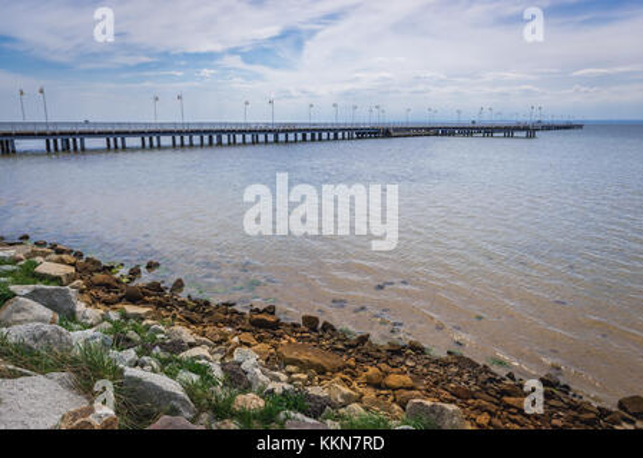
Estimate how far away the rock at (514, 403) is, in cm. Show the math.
Endpoints: (503, 402), (524, 403)
Actual size ≈ 27.6 cm
Apparent size = sqrt((524 - 503)^2 + (403 - 402)^2) = 21 px
Focal length ≈ 410 px
Depth = focal length * actual size / apparent size = 410 * 27.6 / 21 = 538.9 cm
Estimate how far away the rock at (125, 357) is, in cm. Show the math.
Endpoints: (109, 357), (137, 354)
Actual size ≈ 34.7 cm
Apparent size = sqrt((137 - 109)^2 + (357 - 354)^2) = 28 px
Depth = focal length * actual size / apparent size = 410 * 34.7 / 28 = 508.1 cm
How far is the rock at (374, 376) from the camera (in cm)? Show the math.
Endpoints: (363, 376), (383, 376)
Actual size ≈ 29.3 cm
Apparent size = 383 - 363 = 20 px
Depth = focal length * actual size / apparent size = 410 * 29.3 / 20 = 600.6 cm
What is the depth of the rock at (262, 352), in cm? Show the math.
Endpoints: (257, 343), (270, 358)
Actual size ≈ 30.6 cm
Apparent size = sqrt((270 - 257)^2 + (358 - 343)^2) = 20 px
Depth = focal length * actual size / apparent size = 410 * 30.6 / 20 = 627.3 cm
